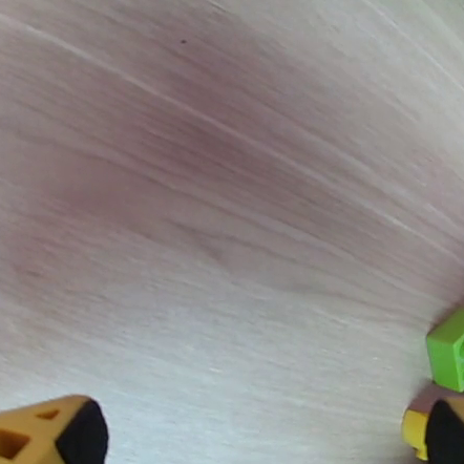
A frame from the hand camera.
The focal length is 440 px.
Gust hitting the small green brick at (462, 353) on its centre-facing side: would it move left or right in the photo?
right
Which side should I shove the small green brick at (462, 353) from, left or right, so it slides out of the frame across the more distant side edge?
right
